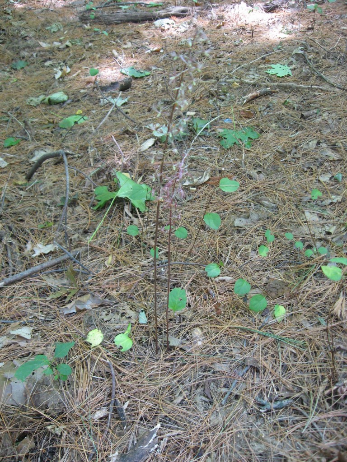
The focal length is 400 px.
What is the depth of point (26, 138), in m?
1.084
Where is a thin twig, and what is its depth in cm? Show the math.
Position in the image: (66, 200)
Edges: (63, 150), (65, 243)
Size in pixels = √((65 − 63)² + (243 − 150)²) = 93 px
Physical size ≈ 19.4 cm
Depth = focal length × physical size ÷ size in pixels = 400 × 19.4 ÷ 93 = 83.4 cm
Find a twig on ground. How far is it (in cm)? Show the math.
Position in the image: (276, 84)
Edges: (226, 80), (326, 89)
Size in pixels = √((326 − 226)² + (89 − 80)²) = 100 px
Physical size ≈ 27.6 cm
Depth = focal length × physical size ÷ size in pixels = 400 × 27.6 ÷ 100 = 110.4 cm
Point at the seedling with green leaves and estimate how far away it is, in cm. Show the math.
Position in the image: (124, 192)
Edges: (95, 192), (151, 192)
Size in pixels = 151 − 95 = 56 px
Physical size ≈ 11.9 cm
Depth = focal length × physical size ÷ size in pixels = 400 × 11.9 ÷ 56 = 85.0 cm
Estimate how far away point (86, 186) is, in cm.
93.6
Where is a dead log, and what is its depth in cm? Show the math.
Position in the image: (133, 16)
Edges: (79, 19), (195, 10)
Size in pixels = √((195 − 79)² + (19 − 10)²) = 116 px
Physical size ≈ 46.6 cm
Depth = focal length × physical size ÷ size in pixels = 400 × 46.6 ÷ 116 = 160.7 cm
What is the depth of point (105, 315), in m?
0.716
